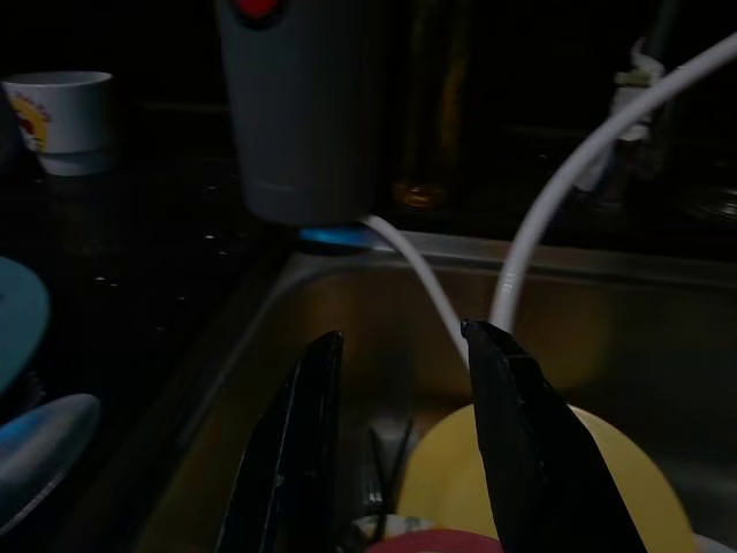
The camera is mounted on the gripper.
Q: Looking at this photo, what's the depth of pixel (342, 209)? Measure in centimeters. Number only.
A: 36.4
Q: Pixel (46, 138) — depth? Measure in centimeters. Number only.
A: 41.5
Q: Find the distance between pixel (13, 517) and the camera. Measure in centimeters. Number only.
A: 15.0
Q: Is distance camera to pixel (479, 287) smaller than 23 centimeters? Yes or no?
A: no
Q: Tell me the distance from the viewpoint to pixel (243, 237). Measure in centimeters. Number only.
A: 34.2
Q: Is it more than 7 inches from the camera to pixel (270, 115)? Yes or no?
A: yes
